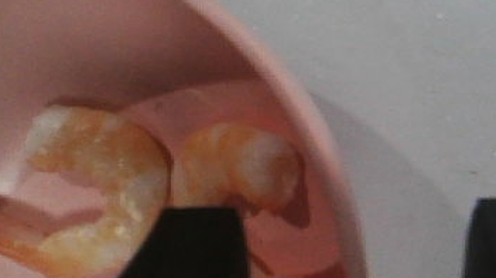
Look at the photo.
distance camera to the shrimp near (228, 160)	160 millimeters
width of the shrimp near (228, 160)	16 millimeters
